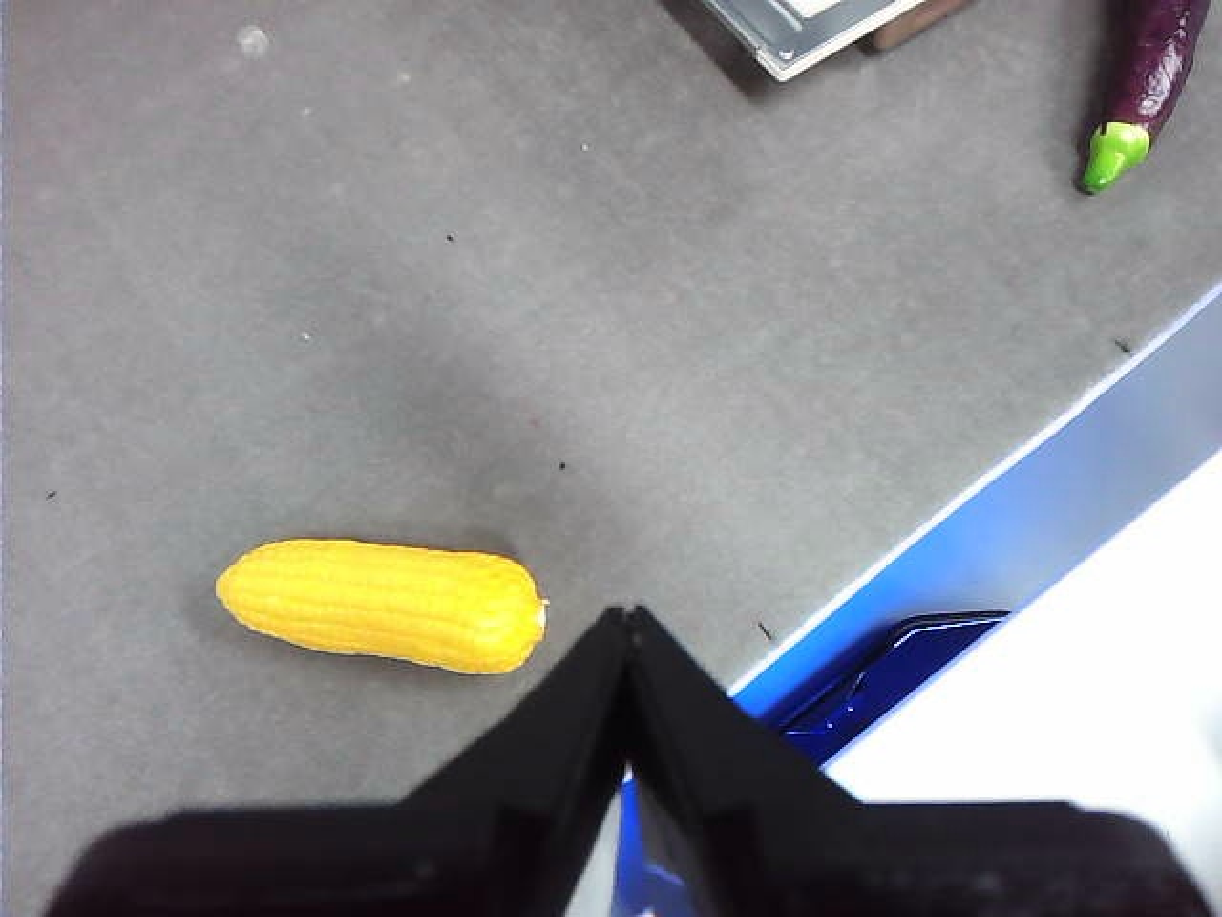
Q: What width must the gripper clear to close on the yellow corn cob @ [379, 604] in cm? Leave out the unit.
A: 4.4
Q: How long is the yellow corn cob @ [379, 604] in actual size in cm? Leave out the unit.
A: 13.4
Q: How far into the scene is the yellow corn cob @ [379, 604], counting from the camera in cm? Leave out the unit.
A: 33.4
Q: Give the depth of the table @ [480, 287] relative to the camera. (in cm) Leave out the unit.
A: 42.8
